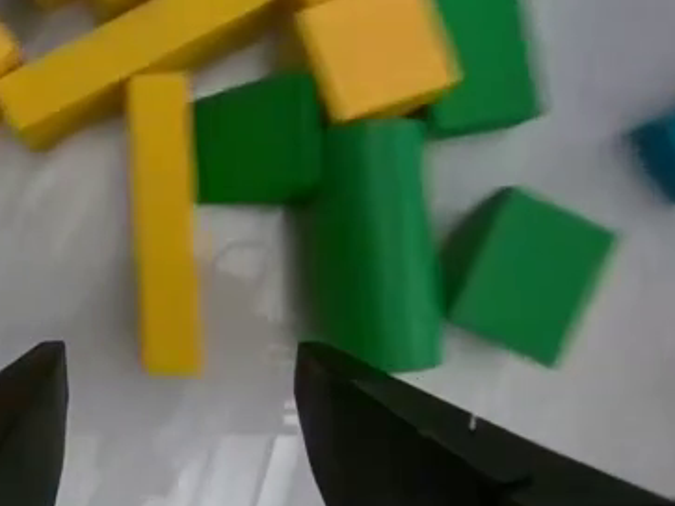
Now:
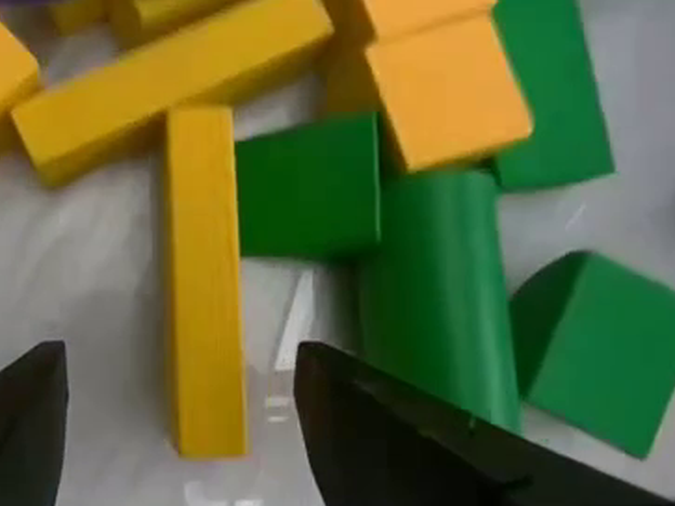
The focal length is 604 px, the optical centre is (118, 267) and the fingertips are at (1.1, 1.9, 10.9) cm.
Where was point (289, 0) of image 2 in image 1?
out of view
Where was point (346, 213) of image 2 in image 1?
[285, 162]
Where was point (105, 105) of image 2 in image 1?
[74, 76]
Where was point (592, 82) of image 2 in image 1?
[522, 30]
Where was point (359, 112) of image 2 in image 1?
[294, 71]
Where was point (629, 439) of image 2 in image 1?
[540, 351]
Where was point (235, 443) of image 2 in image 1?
[192, 362]
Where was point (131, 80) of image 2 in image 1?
[95, 53]
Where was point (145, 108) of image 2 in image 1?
[110, 77]
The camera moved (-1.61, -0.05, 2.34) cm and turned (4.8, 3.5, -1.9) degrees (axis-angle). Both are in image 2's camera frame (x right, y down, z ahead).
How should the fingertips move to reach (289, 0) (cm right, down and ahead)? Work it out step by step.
Same point in image 1: out of view, so can't triangulate
Estimated depth ≈ 13.6 cm
Right of the camera = (x - centre x) × depth / focal length = (289 - 118) × 13.6 / 604 = 3.9 cm
Down from the camera = (y - centre y) × depth / focal length = (0 - 267) × 13.6 / 604 = -6.0 cm
From the fingertips = (right, down, depth) - fingertips = (3.9, -6.0, 13.6) - (1.1, 1.9, 10.9) = (2.8, -7.9, 2.7) cm
Between the fingers? no
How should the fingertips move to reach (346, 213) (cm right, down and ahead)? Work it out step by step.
Same point in image 1: (285, 162)
Lens distortion: small
With the camera's turn undone = (285, 162) rotated by (-4.8, -3.5, 1.9) degrees = (247, 219)
Disparity in x = 247 - 346 = -99 px
Pixels from centre = 247 - 118 = 129 px
Depth = (focal length × move right - pixels from centre × move ahead) / disparity = (604 × (-1.61) - 129 × 2.34) / (-99) = (-972.44 - 301.86) / (-99) = -1274.3 / (-99) = 12.9 cm
Right of the camera = (x - centre x) × depth / focal length = (346 - 118) × 12.9 / 604 = 4.9 cm
Down from the camera = (y - centre y) × depth / focal length = (213 - 267) × 12.9 / 604 = -1.2 cm
From the fingertips = (right, down, depth) - fingertips = (4.9, -1.2, 12.9) - (1.1, 1.9, 10.9) = (3.8, -3.1, 2.0) cm
Between the fingers? no
